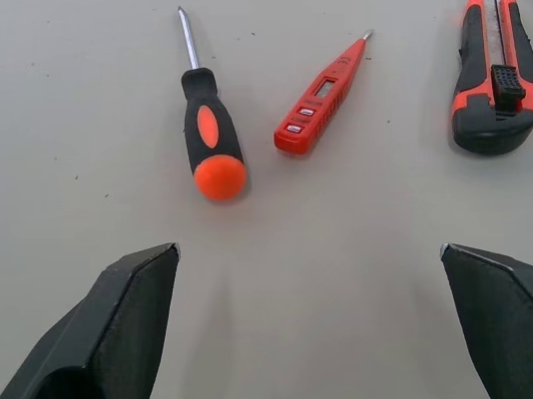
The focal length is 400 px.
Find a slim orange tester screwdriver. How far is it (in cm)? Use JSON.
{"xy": [298, 132], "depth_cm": 17.9}
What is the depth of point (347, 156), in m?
0.18
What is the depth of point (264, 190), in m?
0.17
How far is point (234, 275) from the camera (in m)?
0.15
